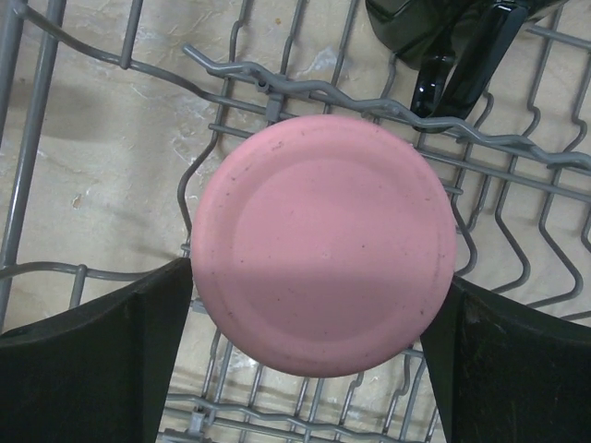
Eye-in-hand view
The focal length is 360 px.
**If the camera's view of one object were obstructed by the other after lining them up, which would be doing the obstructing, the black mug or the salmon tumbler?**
the salmon tumbler

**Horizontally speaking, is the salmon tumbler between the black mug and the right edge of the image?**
no

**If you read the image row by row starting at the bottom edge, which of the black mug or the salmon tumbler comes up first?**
the salmon tumbler

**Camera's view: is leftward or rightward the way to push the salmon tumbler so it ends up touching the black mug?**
rightward

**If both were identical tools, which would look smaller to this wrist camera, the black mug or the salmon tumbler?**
the black mug

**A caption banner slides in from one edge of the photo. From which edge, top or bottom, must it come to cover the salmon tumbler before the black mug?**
bottom

